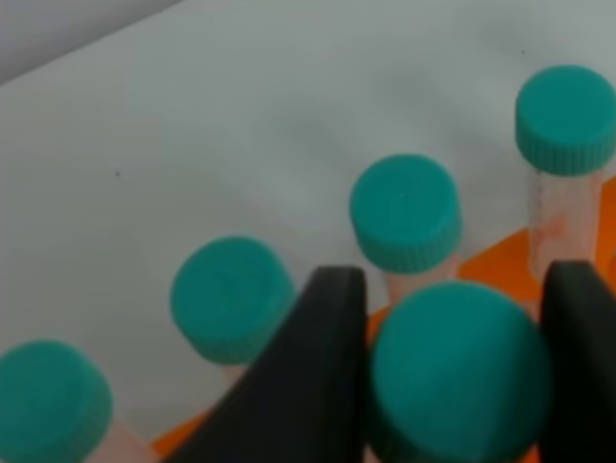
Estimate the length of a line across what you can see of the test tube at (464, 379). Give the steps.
True span ~ 1.9 cm
Opposite edges: (370, 379), (550, 379)
Span in pixels = 550 - 370 = 180 px
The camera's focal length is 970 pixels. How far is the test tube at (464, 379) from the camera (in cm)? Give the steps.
Depth = focal length * true span / span in pixels = 970 * 1.9 / 180 = 10.2 cm
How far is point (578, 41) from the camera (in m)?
0.363
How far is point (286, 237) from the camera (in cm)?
32.4
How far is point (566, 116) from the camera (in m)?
0.196
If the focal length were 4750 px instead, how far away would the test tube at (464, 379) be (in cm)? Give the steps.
Depth = focal length * true span / span in pixels = 4750 * 1.9 / 180 = 50.1 cm
